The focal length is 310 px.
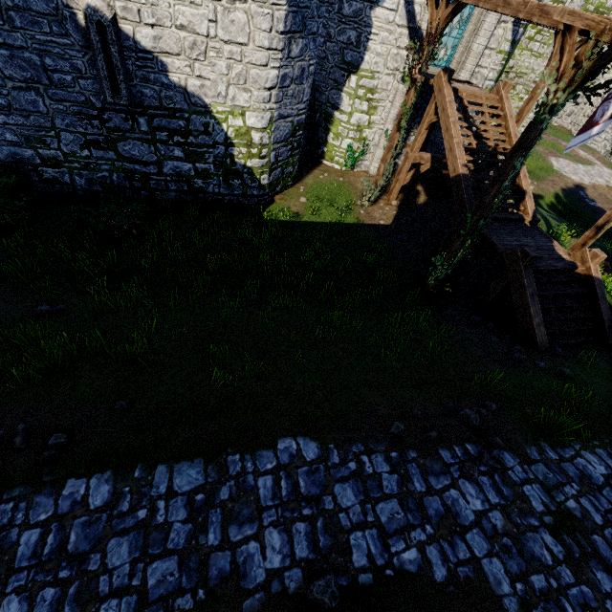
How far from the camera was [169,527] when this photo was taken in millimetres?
3756

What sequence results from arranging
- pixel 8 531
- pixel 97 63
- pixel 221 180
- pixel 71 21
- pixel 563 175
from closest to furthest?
1. pixel 8 531
2. pixel 71 21
3. pixel 97 63
4. pixel 221 180
5. pixel 563 175

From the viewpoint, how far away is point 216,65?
31.5 ft

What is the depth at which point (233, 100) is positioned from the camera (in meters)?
10.4

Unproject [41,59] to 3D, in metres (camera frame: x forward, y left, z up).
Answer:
(8.68, 7.50, 6.98)

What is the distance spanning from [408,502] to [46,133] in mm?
14164

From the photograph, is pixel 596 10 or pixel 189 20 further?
pixel 596 10

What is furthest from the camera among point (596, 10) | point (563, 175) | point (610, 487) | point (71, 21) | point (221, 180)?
point (596, 10)

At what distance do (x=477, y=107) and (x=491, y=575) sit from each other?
1523 cm

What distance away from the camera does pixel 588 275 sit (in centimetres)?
1020

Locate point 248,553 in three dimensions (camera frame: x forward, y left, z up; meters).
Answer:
(3.62, 0.69, -2.93)

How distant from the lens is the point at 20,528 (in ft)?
12.1

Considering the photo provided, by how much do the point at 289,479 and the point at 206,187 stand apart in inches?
459

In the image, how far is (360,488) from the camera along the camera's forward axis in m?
4.19

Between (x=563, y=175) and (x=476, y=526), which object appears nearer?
(x=476, y=526)

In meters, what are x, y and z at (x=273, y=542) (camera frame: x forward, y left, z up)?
(3.71, 0.39, -2.87)

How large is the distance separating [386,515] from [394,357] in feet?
13.3

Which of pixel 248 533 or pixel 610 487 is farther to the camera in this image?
pixel 610 487

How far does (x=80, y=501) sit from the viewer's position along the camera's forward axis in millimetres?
3891

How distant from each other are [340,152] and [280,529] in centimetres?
1745

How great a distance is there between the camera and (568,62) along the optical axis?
21.1 ft

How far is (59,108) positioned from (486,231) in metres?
14.5

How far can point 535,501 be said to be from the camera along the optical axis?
441 centimetres
